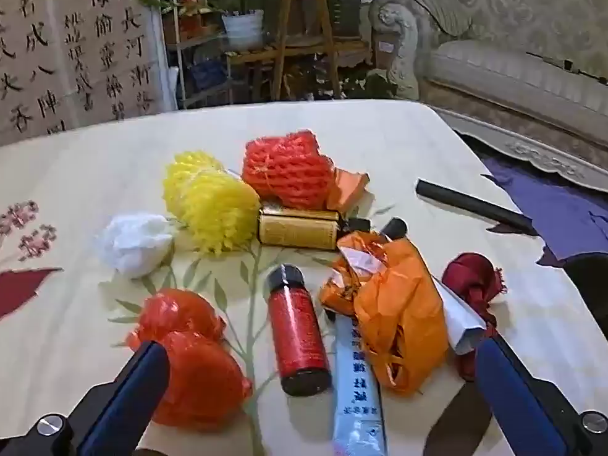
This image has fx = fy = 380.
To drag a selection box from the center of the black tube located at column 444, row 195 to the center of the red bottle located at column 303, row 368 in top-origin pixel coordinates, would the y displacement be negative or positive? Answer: Positive
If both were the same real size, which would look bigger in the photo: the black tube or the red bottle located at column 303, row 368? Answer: The red bottle
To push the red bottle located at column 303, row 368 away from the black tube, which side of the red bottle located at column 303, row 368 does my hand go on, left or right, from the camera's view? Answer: Right
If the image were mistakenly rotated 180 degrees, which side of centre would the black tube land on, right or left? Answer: Left
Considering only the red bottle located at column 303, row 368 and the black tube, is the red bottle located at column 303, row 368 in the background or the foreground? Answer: The foreground
